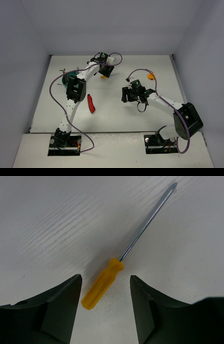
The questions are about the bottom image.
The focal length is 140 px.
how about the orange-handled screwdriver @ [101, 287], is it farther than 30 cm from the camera nope
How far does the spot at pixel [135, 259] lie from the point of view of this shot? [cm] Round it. around 15 cm
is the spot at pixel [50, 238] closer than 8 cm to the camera nope
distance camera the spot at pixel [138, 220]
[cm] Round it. around 14 cm
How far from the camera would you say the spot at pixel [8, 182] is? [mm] around 127 mm
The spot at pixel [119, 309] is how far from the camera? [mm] around 178 mm
